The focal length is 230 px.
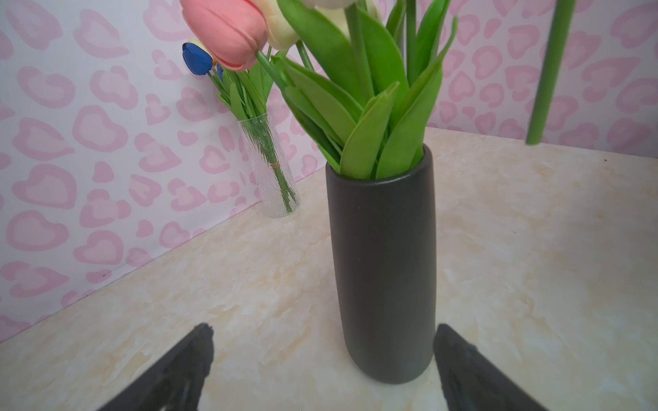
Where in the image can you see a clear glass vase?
[271,170]

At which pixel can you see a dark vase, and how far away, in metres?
[385, 266], 0.153 metres

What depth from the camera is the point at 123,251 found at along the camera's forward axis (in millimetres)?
480

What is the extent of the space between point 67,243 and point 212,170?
0.927 feet

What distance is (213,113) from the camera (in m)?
0.494

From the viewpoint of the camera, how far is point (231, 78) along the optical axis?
14.77 inches

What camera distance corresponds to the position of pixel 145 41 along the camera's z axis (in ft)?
1.318

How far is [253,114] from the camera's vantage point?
0.422 m

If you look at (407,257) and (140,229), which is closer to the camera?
(407,257)

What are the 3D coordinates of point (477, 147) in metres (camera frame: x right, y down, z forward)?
(0.388, -0.133, 0.566)

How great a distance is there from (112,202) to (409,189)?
550 mm

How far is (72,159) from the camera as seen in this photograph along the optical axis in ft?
1.294

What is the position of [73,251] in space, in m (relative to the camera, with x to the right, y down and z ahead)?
(-0.466, 0.081, 0.433)

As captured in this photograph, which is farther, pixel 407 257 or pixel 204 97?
pixel 204 97

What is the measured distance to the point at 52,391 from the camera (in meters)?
0.302

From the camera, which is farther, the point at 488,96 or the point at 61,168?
the point at 488,96

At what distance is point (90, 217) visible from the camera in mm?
432

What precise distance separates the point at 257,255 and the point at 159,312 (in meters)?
0.169
